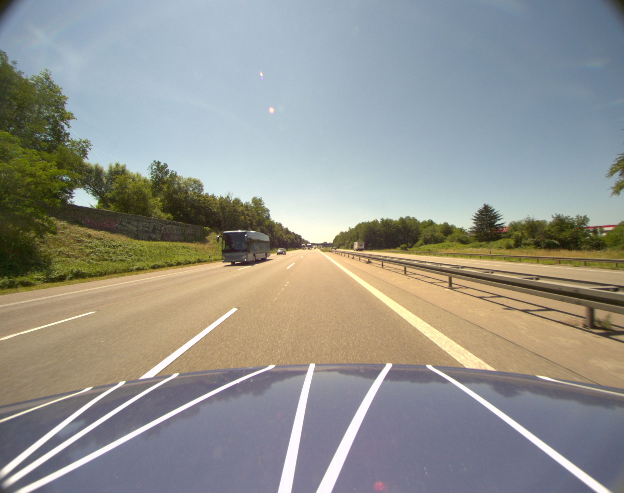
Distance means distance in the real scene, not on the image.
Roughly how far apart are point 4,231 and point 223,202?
143 ft

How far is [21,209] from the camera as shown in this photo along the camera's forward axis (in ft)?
44.7

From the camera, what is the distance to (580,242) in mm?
56959

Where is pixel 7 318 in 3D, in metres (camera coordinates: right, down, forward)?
(-8.19, 1.95, 6.07)

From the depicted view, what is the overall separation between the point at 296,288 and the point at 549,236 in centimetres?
8425

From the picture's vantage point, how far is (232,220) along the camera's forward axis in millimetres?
57115

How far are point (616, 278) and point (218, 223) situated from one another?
227 ft

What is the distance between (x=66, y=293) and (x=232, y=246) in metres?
13.9

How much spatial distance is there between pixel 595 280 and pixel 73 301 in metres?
22.1

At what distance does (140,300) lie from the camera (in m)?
7.86

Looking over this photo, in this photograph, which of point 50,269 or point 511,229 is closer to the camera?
point 50,269

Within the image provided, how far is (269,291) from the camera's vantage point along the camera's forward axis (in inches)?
346

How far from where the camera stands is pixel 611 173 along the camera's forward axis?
28.4 metres

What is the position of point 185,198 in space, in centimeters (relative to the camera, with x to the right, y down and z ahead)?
(-2493, -934, 4466)

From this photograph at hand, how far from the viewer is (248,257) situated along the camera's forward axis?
884 inches

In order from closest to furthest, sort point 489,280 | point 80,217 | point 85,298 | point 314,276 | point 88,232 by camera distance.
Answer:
1. point 489,280
2. point 85,298
3. point 314,276
4. point 88,232
5. point 80,217

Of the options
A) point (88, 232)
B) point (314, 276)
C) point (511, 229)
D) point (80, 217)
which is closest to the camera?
point (314, 276)

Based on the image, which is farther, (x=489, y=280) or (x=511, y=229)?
(x=511, y=229)

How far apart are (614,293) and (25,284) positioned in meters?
24.6

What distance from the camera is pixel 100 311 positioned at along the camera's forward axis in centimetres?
649

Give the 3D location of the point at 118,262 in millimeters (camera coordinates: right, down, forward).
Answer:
(-15986, 1304, 18712)

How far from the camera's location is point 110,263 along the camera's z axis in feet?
59.2
